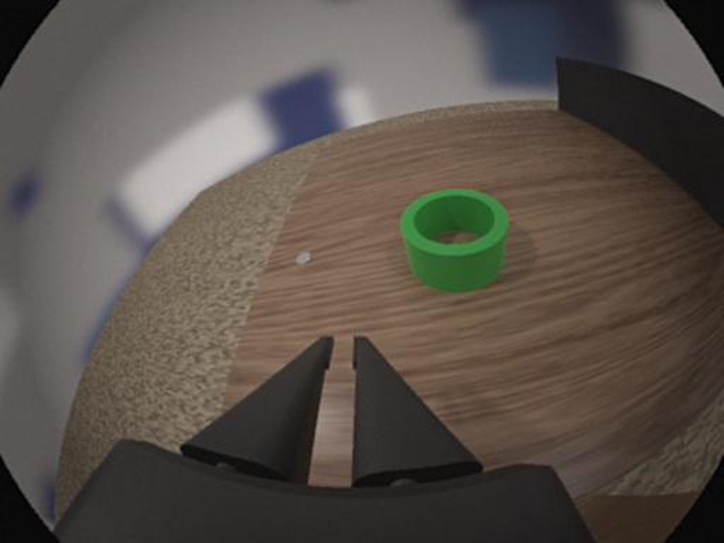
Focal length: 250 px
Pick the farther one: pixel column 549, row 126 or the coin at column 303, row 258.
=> pixel column 549, row 126
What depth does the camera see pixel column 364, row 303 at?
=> approx. 24 cm
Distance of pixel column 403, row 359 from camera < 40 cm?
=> yes
